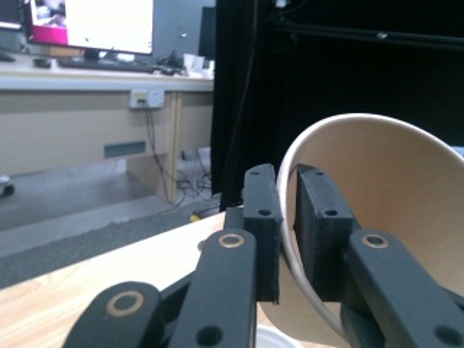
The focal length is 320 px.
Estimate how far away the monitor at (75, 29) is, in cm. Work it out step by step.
Physical size ~ 59.7 cm
Endpoints: (26, 29), (151, 29)
Size in the image = 151 - 26 = 125 px
Depth = focal length * physical size / size in the image = 320 * 59.7 / 125 = 152.8 cm
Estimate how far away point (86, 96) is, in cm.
137.1
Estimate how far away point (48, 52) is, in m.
1.55
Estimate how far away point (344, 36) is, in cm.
126.8
